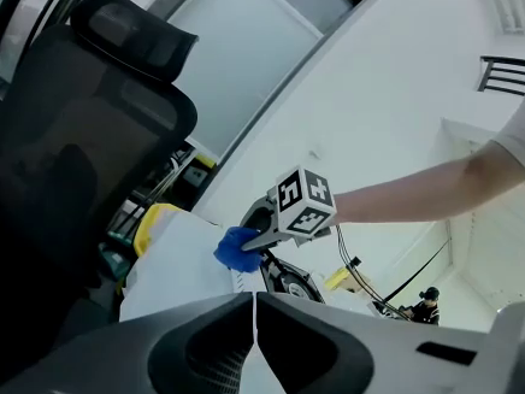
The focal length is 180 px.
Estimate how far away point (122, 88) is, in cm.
31.3
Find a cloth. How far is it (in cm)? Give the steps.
Pixel: (232, 251)
Endpoints: (237, 227), (237, 271)
Size in pixels = 271 − 227 = 44 px
Actual size ≈ 9.0 cm
Depth = focal length × actual size / size in pixels = 180 × 9.0 / 44 = 36.8 cm
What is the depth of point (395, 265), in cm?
195.1
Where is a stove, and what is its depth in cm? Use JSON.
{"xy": [284, 278], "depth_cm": 38.6}
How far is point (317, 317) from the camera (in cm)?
7.4
